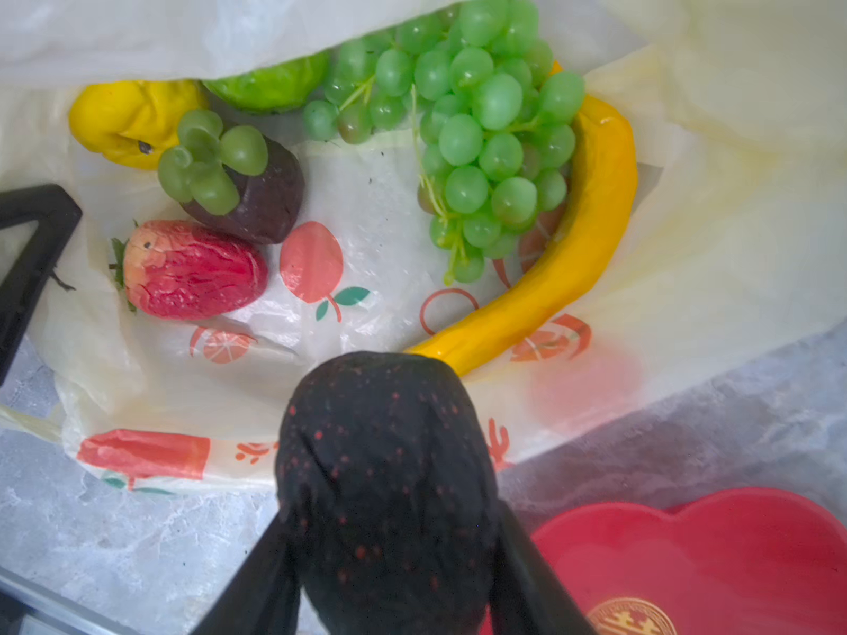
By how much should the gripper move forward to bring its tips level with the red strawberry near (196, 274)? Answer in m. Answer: 0.107 m
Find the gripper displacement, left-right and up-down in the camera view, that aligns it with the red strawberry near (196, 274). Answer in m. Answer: 0.104 m left, then 0.026 m up
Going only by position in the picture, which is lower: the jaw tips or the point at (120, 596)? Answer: the point at (120, 596)
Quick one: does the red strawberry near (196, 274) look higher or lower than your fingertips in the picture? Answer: higher
